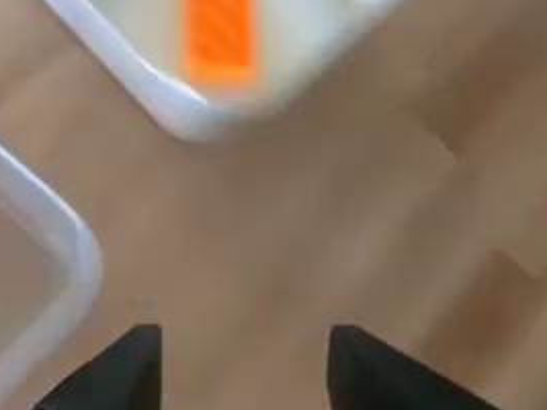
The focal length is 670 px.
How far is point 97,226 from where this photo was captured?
0.972 ft

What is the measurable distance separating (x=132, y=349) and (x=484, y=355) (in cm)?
27.9

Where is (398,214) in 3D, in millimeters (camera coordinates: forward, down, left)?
(338, 5, -60)

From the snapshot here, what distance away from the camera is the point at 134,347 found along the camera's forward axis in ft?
0.299

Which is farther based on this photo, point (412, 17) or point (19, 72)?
point (412, 17)

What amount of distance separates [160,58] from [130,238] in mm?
88

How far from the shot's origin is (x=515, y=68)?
0.372m

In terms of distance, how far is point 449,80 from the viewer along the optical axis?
14.16 inches

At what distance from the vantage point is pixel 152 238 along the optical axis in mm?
302

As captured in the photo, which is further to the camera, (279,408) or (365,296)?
(365,296)

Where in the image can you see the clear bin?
(27, 238)

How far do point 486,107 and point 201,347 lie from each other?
0.636 ft

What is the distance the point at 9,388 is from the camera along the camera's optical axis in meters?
0.274

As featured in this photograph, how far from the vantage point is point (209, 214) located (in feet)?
1.024

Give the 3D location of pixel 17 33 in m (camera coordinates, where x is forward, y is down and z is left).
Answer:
(0.303, -0.080, 0.120)

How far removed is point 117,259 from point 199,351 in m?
0.056

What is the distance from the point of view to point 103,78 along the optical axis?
1.018ft

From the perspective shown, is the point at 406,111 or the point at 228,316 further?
the point at 406,111
